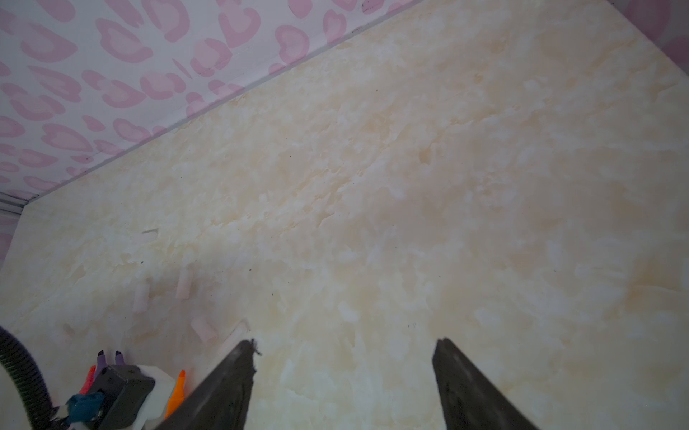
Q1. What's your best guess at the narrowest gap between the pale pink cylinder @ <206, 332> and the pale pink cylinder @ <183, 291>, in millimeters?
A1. 36

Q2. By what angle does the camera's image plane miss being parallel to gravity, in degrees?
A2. 63

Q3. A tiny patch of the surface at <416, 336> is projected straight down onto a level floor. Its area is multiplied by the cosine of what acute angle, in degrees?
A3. 0

